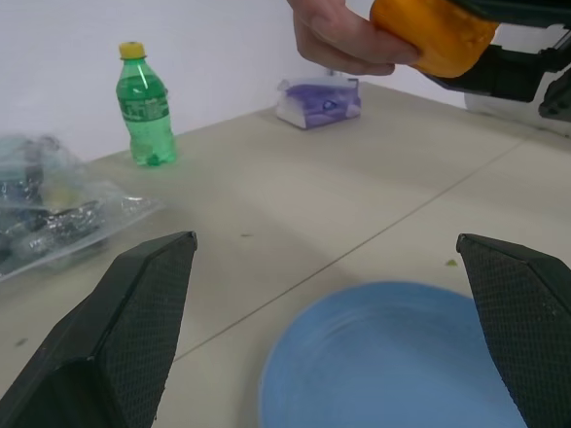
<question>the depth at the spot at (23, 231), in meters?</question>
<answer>0.345 m from the camera.</answer>
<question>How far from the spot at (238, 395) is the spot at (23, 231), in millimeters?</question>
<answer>About 247 mm apart.</answer>
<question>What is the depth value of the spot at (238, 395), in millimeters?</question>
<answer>Somewhere near 251 mm.</answer>
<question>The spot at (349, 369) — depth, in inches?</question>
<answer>It's about 10.2 in away.</answer>
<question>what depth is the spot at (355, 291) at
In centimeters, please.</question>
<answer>Depth: 29.9 cm.</answer>
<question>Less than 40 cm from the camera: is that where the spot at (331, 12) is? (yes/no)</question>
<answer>Yes.</answer>
